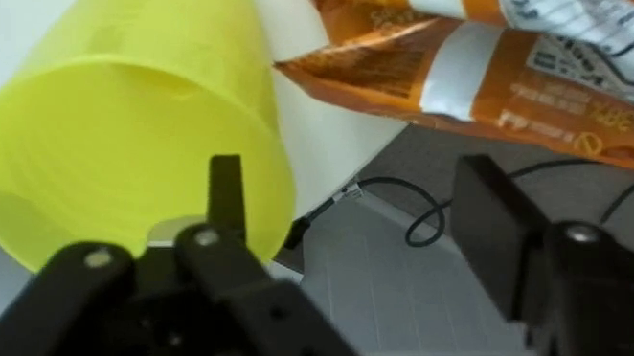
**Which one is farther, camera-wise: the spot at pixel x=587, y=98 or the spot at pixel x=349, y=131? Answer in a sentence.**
The spot at pixel x=349, y=131 lies farther out.

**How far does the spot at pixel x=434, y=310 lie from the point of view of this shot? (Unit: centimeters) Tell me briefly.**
About 111.6cm.

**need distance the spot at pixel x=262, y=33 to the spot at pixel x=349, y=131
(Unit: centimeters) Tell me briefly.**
Around 5.2cm, point to point.

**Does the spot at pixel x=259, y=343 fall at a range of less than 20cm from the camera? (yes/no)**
yes

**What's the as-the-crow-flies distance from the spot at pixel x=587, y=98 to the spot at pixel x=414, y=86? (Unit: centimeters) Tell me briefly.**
~4.4cm

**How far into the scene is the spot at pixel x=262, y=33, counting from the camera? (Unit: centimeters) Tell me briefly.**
Around 21.9cm.

